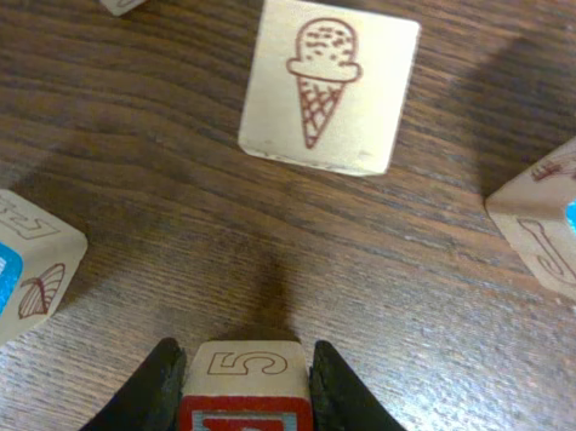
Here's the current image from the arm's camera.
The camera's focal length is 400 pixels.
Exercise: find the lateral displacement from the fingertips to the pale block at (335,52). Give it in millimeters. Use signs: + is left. -18
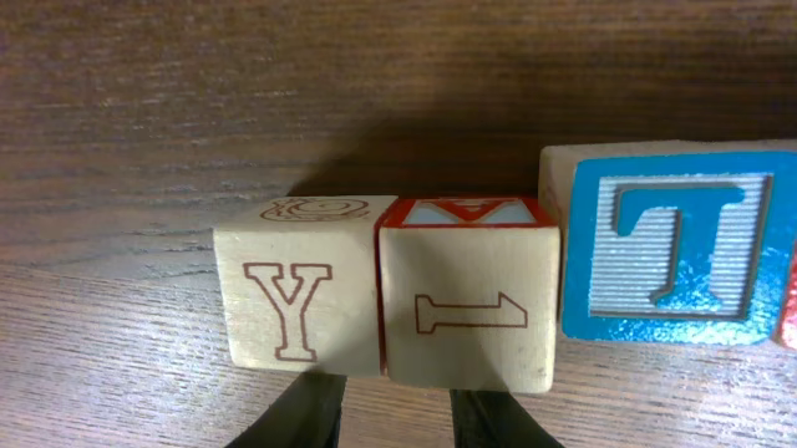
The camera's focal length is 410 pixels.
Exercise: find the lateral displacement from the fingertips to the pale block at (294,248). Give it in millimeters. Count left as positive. +18
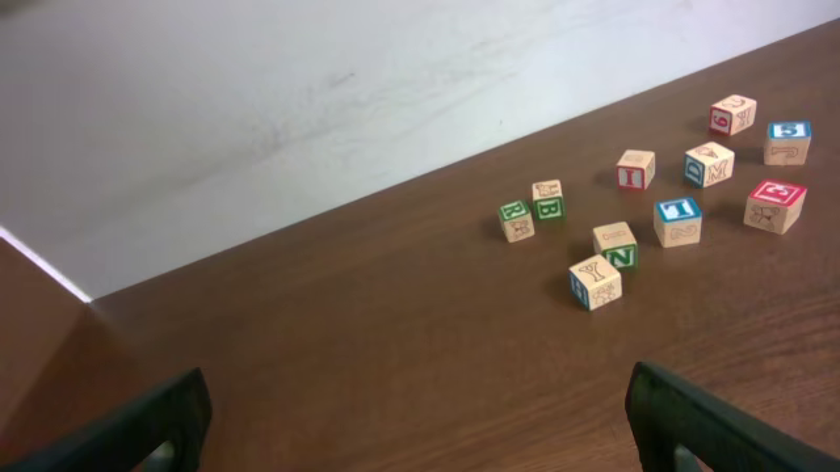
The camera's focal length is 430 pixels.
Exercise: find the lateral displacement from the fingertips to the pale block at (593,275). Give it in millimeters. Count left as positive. -145
